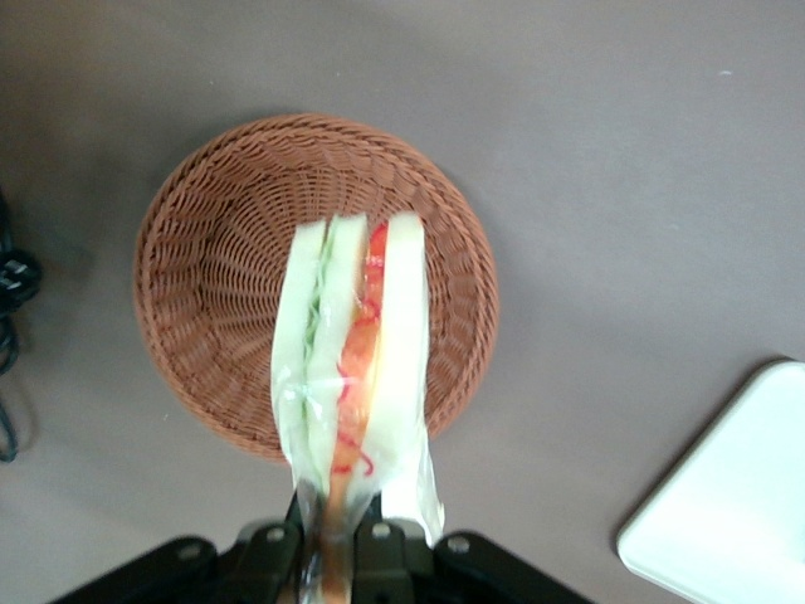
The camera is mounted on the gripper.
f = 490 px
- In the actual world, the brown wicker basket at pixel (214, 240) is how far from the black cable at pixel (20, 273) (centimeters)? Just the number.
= 17.3
